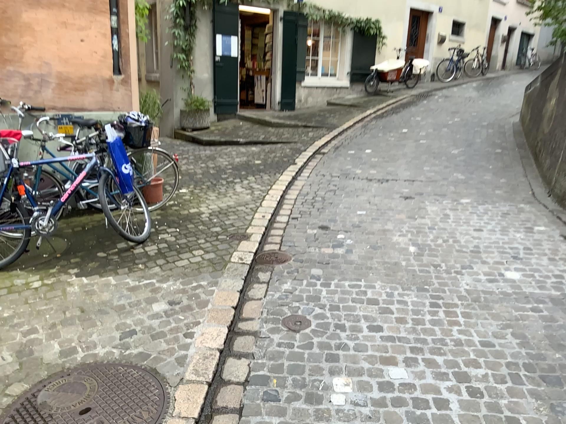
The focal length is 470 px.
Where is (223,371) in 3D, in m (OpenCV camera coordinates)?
(-0.28, 0.82, 2.42)

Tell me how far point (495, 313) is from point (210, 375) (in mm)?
1810

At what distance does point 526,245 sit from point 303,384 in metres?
2.69

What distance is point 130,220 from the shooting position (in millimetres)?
4504

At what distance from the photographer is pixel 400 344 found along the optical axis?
263 centimetres

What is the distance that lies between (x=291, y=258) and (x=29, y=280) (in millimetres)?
1958

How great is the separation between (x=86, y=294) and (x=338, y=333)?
5.61 feet

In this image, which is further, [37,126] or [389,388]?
[37,126]

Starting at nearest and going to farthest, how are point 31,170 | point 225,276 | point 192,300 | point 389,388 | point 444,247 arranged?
point 389,388
point 192,300
point 225,276
point 31,170
point 444,247

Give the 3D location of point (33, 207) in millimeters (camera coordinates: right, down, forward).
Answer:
(-1902, -36, 3648)

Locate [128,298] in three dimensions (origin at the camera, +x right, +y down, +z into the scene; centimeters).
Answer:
(-99, 57, 309)

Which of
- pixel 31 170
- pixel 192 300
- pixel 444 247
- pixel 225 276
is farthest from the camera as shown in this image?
pixel 444 247

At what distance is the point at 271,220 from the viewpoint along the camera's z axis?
15.0ft

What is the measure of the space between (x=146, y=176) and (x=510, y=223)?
3.59 metres

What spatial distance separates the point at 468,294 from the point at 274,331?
4.57 feet

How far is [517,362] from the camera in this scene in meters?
2.47

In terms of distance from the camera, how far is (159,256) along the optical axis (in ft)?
12.3

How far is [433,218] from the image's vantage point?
4672 mm

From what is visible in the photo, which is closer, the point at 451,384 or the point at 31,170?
the point at 451,384

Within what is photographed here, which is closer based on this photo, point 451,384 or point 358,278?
point 451,384

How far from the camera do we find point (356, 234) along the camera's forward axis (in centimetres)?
428

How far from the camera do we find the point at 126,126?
13.9ft

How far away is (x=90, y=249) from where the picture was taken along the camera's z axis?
3951 mm
